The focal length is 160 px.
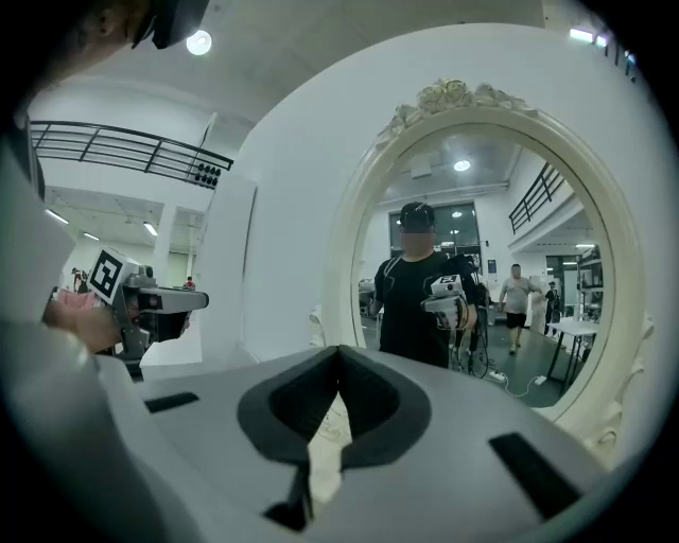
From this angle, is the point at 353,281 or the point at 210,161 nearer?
the point at 353,281

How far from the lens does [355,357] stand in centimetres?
8.7

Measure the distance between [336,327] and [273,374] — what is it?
0.234 metres

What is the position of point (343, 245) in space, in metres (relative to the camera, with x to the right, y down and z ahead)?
(0.007, -0.046, 0.303)

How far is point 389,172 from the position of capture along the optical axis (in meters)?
0.273

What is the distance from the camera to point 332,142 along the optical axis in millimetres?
437

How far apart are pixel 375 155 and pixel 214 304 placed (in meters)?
0.994

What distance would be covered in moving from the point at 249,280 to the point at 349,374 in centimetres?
86.0

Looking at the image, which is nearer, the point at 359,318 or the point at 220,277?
the point at 359,318

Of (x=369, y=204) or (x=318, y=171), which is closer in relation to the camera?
(x=369, y=204)

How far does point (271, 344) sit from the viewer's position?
1.840ft

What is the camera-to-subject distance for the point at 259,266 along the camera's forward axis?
0.710 meters

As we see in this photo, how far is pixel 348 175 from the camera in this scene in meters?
0.369

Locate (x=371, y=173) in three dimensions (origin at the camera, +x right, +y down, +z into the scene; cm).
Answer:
(6.1, -18.1, 27.3)

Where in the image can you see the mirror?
[477, 266]

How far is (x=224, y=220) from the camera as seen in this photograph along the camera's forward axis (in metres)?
0.813

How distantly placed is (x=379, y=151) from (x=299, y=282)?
381 millimetres

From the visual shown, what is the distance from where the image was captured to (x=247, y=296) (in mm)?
797
